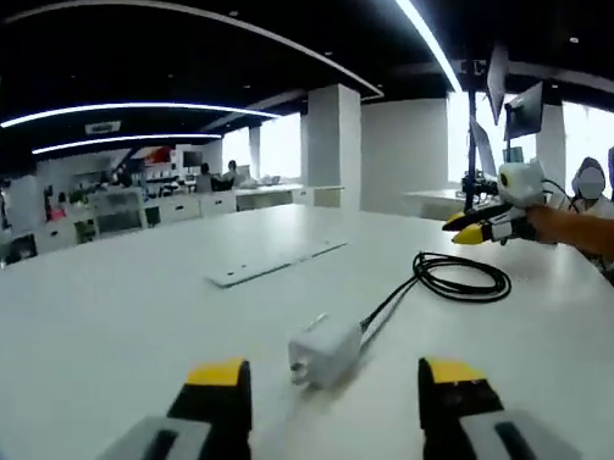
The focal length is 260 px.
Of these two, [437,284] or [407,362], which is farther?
[437,284]

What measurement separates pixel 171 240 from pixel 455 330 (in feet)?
1.488

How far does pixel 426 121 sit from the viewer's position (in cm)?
351.7

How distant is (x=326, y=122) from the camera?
12.250 ft

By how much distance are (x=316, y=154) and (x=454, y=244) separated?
3.797 meters

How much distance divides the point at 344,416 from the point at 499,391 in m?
0.108

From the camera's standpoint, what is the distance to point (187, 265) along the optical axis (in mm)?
327

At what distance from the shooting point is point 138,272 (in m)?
0.302

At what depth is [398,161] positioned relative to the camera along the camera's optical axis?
4050mm

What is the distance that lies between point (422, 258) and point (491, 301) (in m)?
0.119

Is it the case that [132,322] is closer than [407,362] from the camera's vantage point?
No

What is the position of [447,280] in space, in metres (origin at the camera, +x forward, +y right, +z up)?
(0.265, 0.164, -0.058)

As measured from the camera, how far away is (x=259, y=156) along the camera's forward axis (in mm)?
5769

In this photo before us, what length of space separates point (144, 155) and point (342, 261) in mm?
5638

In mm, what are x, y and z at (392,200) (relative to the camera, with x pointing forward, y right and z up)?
(4286, 1478, 522)

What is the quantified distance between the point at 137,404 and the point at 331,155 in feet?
12.802

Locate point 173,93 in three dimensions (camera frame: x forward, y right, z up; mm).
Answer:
(3624, -2391, 2415)

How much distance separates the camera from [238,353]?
17.4cm

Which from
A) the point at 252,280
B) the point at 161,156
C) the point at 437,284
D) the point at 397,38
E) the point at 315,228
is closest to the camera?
the point at 437,284

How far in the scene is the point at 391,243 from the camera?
384mm

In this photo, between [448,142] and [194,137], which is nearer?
[448,142]

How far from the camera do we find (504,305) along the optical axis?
0.657ft

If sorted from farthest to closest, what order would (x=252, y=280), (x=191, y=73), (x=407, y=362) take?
1. (x=191, y=73)
2. (x=252, y=280)
3. (x=407, y=362)
